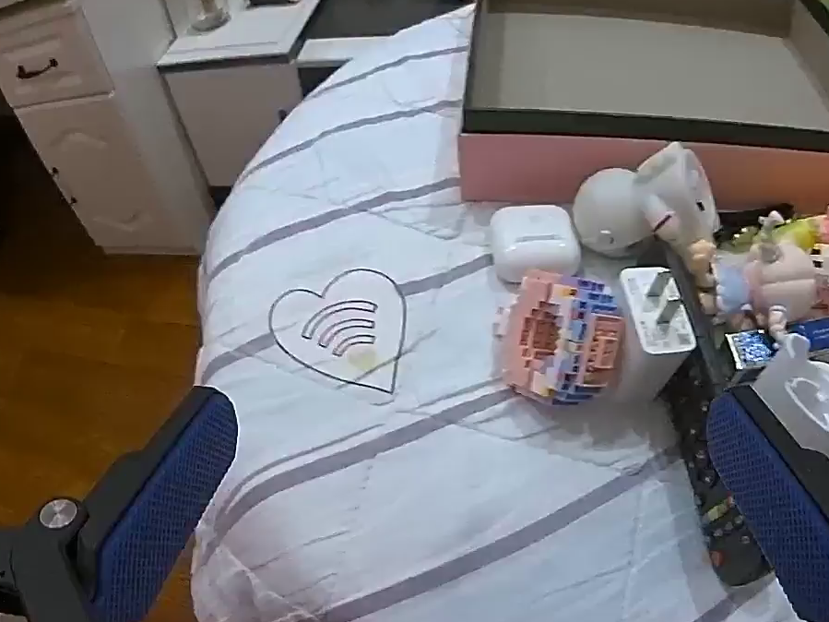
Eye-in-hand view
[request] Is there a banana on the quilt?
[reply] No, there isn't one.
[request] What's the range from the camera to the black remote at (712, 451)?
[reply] 10.1cm.
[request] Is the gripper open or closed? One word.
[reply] Open
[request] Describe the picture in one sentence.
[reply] A gripper is over a white striped quilt holding an earbud case, a charger, a block model, small figures, a dark remote and an open pink box, with white cabinets behind.
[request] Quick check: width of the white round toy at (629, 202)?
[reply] 3.7cm.
